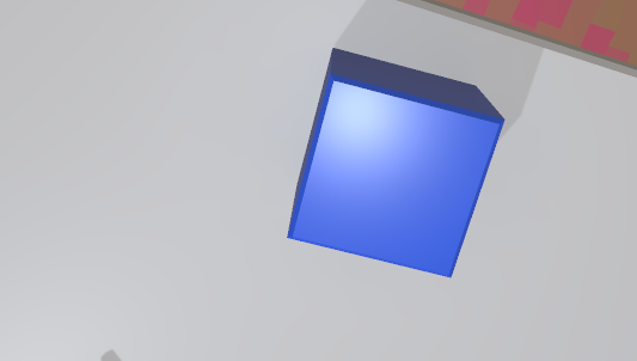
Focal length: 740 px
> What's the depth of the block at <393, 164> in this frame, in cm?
17.6 cm
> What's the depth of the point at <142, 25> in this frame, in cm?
21.0 cm
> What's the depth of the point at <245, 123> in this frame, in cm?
21.9 cm
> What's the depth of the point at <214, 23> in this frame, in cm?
20.9 cm
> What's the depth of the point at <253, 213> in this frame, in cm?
22.8 cm
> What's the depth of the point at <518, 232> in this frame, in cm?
22.7 cm
